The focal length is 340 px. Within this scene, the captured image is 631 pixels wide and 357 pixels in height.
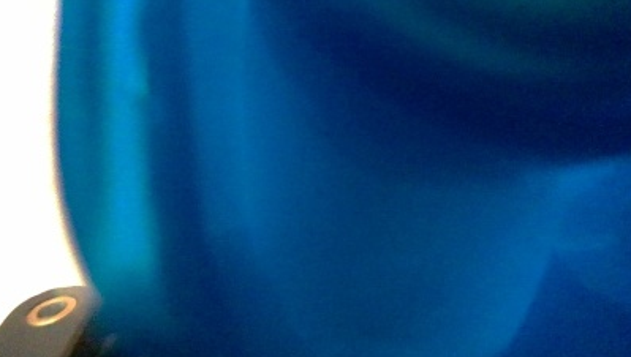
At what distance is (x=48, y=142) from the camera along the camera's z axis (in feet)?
0.61

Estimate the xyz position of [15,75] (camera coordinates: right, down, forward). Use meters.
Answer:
(-0.176, -0.061, 0.197)

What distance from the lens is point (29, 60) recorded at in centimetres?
19.9

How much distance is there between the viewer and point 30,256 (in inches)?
6.75

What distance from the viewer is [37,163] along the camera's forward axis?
0.18 meters

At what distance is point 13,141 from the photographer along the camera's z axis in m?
0.19

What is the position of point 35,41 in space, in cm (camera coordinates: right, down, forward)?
(-16.9, -8.2, 20.2)

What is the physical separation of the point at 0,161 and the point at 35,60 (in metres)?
0.06

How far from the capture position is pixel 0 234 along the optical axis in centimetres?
17.4

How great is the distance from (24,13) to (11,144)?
86 millimetres

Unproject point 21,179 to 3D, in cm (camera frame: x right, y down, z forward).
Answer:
(-15.8, 0.0, 18.1)

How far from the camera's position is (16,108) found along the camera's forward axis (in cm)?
19.1

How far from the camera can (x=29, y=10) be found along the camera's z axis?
20.7 cm

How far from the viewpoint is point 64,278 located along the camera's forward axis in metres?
0.17
